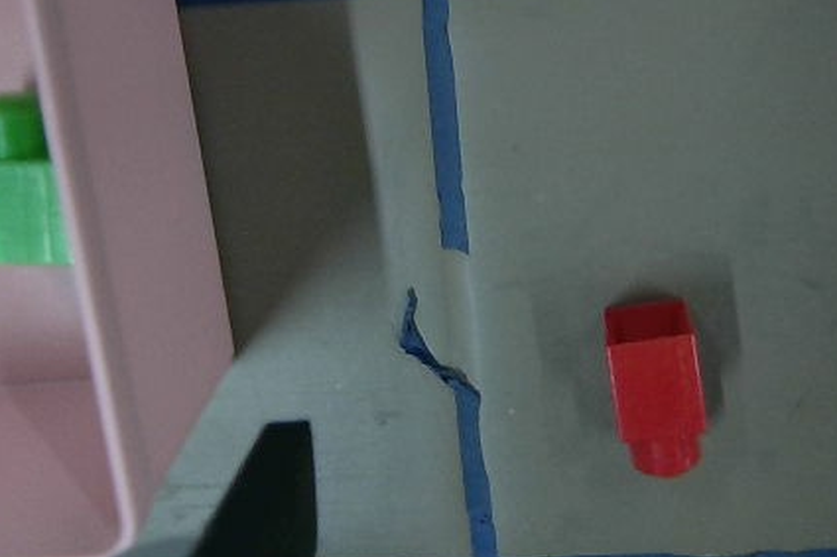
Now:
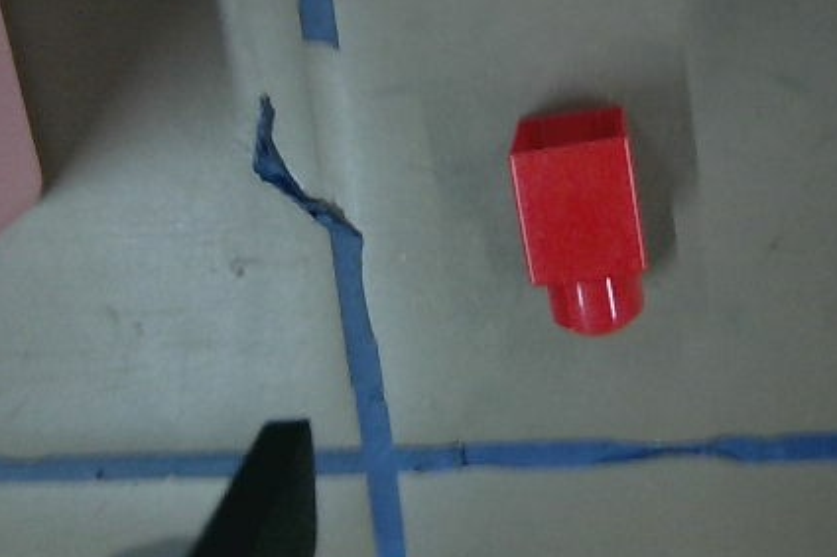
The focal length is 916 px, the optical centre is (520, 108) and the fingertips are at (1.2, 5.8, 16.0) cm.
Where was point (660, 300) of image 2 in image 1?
[711, 446]
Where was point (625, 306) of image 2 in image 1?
[688, 457]
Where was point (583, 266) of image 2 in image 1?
[659, 428]
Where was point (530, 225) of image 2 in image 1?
[620, 398]
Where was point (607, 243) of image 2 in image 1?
[678, 412]
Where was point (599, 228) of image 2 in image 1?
[672, 401]
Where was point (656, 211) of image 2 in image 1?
[709, 380]
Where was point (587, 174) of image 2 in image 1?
[664, 361]
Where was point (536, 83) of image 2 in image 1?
[618, 281]
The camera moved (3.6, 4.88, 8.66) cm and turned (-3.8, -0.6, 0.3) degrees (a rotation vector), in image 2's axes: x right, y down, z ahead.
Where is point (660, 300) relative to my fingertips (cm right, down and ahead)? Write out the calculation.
Match in image 1: (711, 446)
Lens distortion: small
Corrected for the turn = (711, 446) rotated by (3.8, 0.6, -0.3) degrees = (718, 378)
Parallax in y = 378 − 300 = 78 px
Pixels from centre = 378 − 108 = 270 px
Depth = (focal length × move down − pixels from centre × move ahead) / parallax = (916 × 4.88 − 270 × 8.66) / 78 = (4470.08 − 2338.2) / 78 = 2131.88 / 78 = 27.3 cm
Right of the camera = (x − centre x) × depth / focal length = (660 − 520) × 27.3 / 916 = 4.2 cm
Down from the camera = (y − centre y) × depth / focal length = (300 − 108) × 27.3 / 916 = 5.7 cm
Offset = (right, down, depth) − fingertips = (4.2, 5.7, 27.3) − (1.2, 5.8, 16.0) = (3.0, -0.1, 11.3) cm
Would the fingertips close on that exact spot? no
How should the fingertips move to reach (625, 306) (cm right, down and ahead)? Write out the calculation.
Match in image 1: (688, 457)
Lens distortion: small
Corrected for the turn = (688, 457) rotated by (3.8, 0.6, -0.3) degrees = (696, 389)
Parallax in y = 389 − 306 = 83 px
Pixels from centre = 389 − 108 = 281 px
Depth = (focal length × move down − pixels from centre × move ahead) / parallax = (916 × 4.88 − 281 × 8.66) / 83 = (4470.08 − 2433.46) / 83 = 2036.62 / 83 = 24.5 cm
Right of the camera = (x − centre x) × depth / focal length = (625 − 520) × 24.5 / 916 = 2.8 cm
Down from the camera = (y − centre y) × depth / focal length = (306 − 108) × 24.5 / 916 = 5.3 cm
Offset = (right, down, depth) − fingertips = (2.8, 5.3, 24.5) − (1.2, 5.8, 16.0) = (1.6, -0.5, 8.5) cm
Would the fingertips close on that exact spot? no
